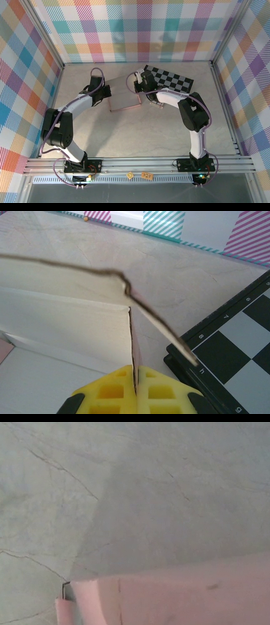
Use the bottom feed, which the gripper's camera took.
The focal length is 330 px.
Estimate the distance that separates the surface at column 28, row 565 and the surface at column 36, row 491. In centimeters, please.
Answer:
4.4 cm
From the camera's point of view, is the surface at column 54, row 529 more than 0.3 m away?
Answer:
no
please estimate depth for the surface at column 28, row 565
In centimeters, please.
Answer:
18.2 cm from the camera.
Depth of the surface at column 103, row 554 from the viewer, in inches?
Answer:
7.7 in.
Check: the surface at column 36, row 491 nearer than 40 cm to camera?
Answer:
yes
